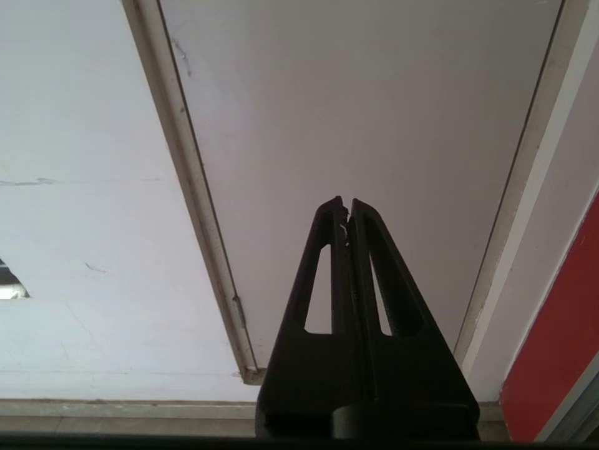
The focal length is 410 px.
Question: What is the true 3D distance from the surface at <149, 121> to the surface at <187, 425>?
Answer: 36.8 inches

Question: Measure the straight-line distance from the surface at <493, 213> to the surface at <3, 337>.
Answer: 44.8 inches

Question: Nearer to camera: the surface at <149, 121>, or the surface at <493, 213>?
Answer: the surface at <149, 121>

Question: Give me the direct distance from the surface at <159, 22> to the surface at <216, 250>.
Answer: 16.1 inches

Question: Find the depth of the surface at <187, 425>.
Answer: 45.8 inches

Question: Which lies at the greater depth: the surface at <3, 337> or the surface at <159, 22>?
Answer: the surface at <3, 337>

